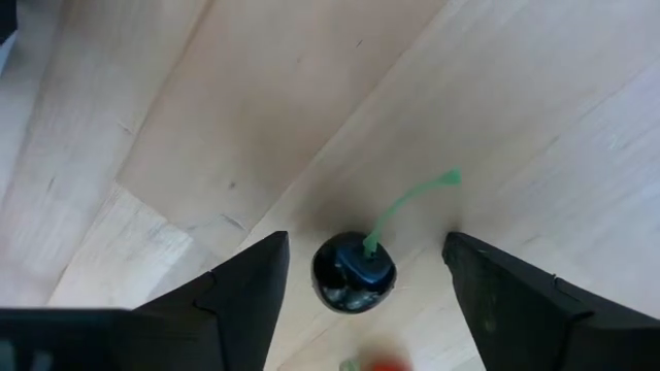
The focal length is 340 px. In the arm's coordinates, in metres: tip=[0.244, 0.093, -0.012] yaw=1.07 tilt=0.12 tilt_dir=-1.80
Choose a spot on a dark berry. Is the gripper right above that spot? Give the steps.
Dark berry: pixel (354, 273)
Going straight down, the gripper lands at: (363, 246)
Offset right in the image ≈ -0.003 m
Offset up in the image ≈ -0.004 m
Image right, in the arm's axes = (cos(yaw), sin(yaw)) = (cos(1.07), sin(1.07)) = (0.480, 0.877)
Image up, in the arm's axes = (-sin(yaw), cos(yaw)) = (-0.877, 0.480)
Move = offset right × image right + offset up × image up = -0.003 × (0.480, 0.877) + (-0.004) × (-0.877, 0.480) = (0.002, -0.005) m
Goal = tip + move = (0.244, 0.093) + (0.002, -0.005) = (0.246, 0.088) m
Length of the move = √(0.002² + (-0.005)²) = 0.005 m
Lined up (within 0.02 m)? 0.005 < 0.02, so yes
